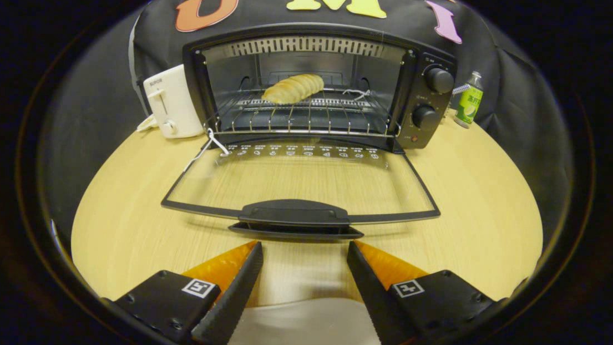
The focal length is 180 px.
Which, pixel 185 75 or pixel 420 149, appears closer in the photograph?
pixel 185 75

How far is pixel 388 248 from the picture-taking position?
141mm

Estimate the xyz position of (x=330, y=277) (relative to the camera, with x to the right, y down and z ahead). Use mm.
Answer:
(20, 99, 126)

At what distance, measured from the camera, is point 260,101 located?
0.902 feet

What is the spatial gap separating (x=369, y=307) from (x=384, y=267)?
3.2cm

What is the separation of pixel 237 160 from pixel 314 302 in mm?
206

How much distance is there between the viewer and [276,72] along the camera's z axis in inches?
13.24

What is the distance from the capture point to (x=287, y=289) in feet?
0.39

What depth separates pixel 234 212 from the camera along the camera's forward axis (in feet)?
0.40

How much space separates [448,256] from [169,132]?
44.5cm

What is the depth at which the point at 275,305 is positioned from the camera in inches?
4.17

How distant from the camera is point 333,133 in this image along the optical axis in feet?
0.71

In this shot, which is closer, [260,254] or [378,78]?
[260,254]

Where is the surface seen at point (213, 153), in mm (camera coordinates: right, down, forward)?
(-137, -32, 242)

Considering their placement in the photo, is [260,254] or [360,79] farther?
[360,79]

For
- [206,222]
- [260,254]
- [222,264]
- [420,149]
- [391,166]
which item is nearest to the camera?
[222,264]

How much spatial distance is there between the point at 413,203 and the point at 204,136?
13.16 inches

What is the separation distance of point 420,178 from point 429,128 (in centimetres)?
7.5

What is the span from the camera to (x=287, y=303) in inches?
4.25

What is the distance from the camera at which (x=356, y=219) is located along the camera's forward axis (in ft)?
0.39

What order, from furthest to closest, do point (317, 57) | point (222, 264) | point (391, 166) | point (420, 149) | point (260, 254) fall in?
point (317, 57), point (420, 149), point (391, 166), point (260, 254), point (222, 264)

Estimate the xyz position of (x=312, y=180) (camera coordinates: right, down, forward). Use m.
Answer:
(0.007, 0.010, 0.202)

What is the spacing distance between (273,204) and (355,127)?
0.17 metres
